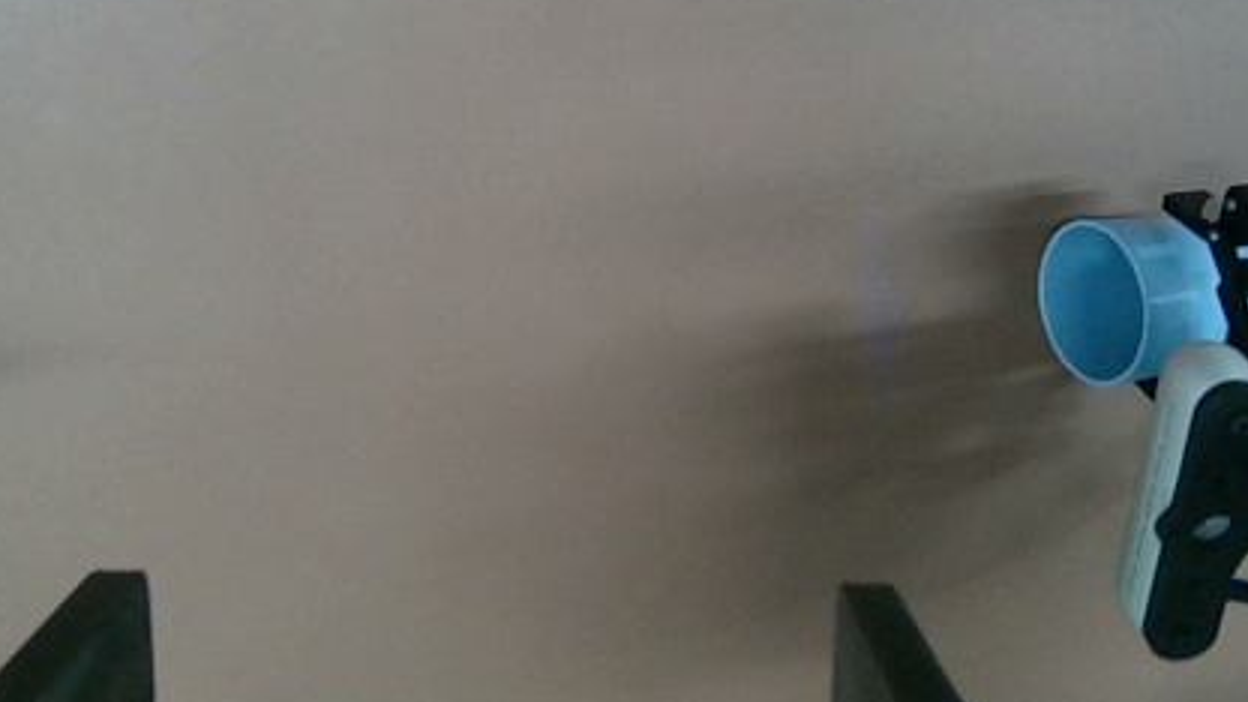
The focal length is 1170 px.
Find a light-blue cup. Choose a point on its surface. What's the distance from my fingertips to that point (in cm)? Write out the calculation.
Where the fingertips would meet: pixel (494, 647), depth ~ 16.4 cm
Light-blue cup: pixel (1129, 286), depth ~ 46.8 cm
Ahead = object depth - fingertip depth = 46.8 - 16.4 = 30.4 cm
Right of the fingertips ~ 23.8 cm
Down from the fingertips ~ -3.0 cm
Straight-line distance = sqrt(ahead**2 + right**2 + down**2) = sqrt(30.4**2 + 23.8**2 + (-3.0)**2) = 38.7 cm
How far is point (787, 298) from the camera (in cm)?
56.9
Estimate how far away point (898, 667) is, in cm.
12.7
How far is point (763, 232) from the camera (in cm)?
56.0
